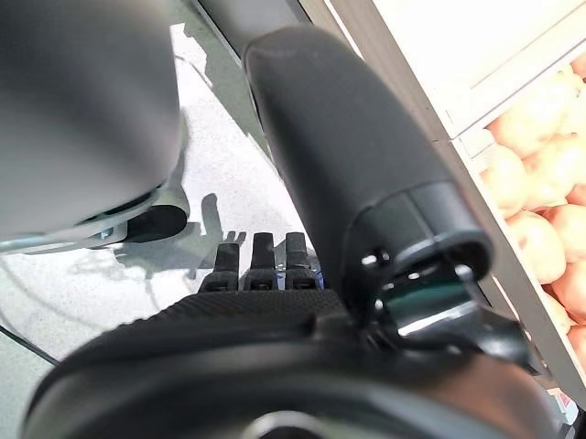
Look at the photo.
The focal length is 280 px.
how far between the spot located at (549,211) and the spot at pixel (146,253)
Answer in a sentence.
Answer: Taking depth into account, the spot located at (549,211) and the spot at pixel (146,253) are 20.5 inches apart.
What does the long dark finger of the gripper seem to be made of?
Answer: It looks like matte black plastic or rubber.
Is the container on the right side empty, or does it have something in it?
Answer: It has many rounded, orange-pink items in it.
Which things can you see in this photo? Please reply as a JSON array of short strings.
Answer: ["black gripper parts", "large blurry grey rounded object", "pile of round orange-pink items", "container edge", "pale grey floor", "thin black cable", "shadow"]
